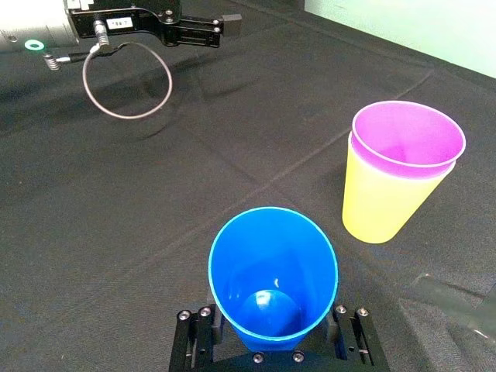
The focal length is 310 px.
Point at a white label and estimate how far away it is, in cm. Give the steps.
Position in the image: (125, 22)
Opposite edges: (108, 24), (132, 21)
Size in the image = √((132 − 108)² + (24 − 21)²) = 24 px
True size ≈ 2.1 cm
Distance = focal length × true size / size in the image = 310 × 2.1 / 24 = 27.1 cm
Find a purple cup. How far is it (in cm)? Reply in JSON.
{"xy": [407, 139], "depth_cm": 21.2}
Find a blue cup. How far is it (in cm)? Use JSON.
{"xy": [273, 263], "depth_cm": 18.4}
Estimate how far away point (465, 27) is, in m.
0.612
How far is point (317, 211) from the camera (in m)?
0.261
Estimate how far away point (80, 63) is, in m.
0.463
